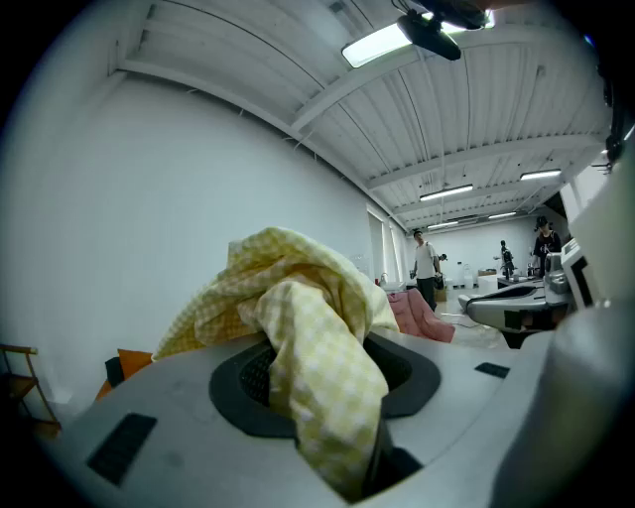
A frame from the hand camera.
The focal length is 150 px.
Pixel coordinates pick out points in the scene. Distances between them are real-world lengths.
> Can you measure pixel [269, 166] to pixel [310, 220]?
0.69 m
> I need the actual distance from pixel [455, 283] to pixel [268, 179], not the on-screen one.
6.29 m
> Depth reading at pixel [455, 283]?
4.19 m
